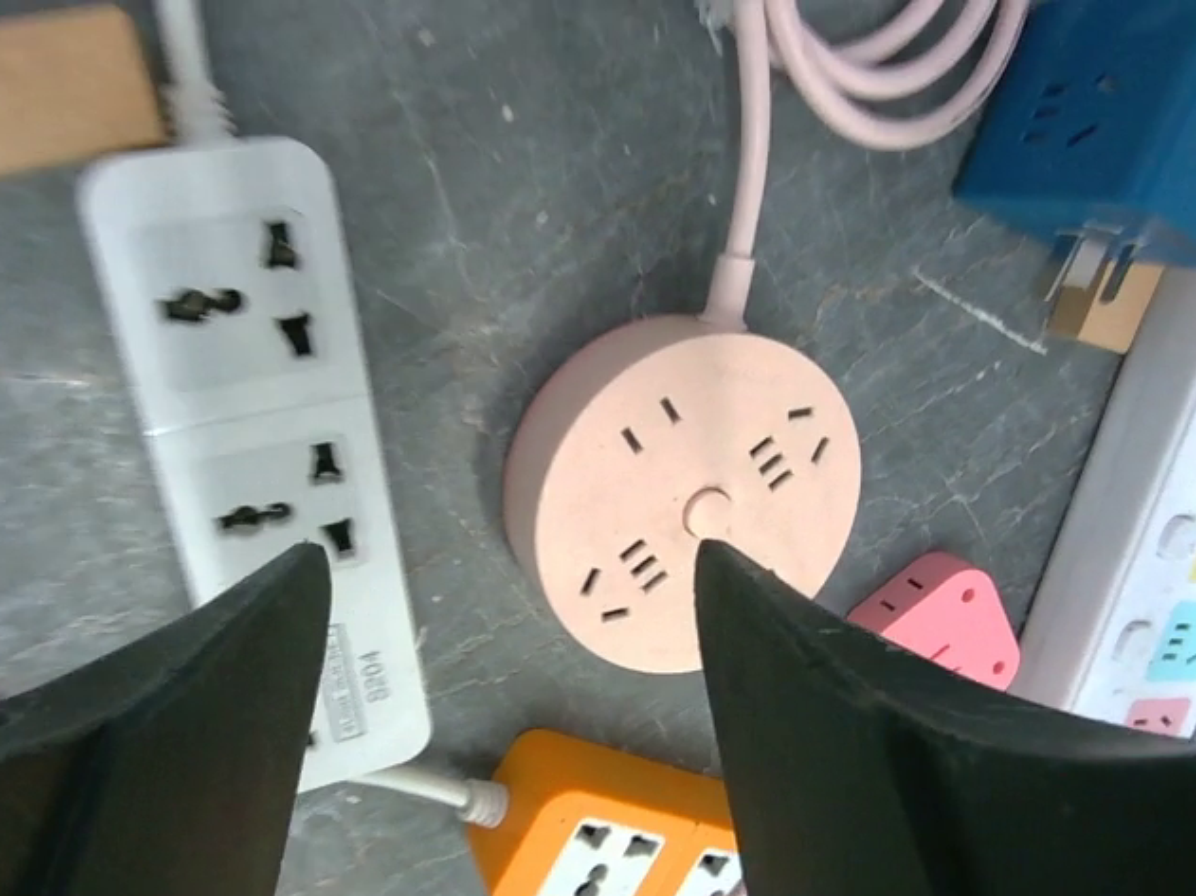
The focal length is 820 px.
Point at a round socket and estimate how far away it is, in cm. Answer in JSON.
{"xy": [687, 434], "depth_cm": 21.6}
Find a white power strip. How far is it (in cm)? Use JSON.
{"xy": [213, 213], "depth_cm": 16.5}
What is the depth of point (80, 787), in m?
0.065
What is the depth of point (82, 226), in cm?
18.5
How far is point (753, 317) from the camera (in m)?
0.244
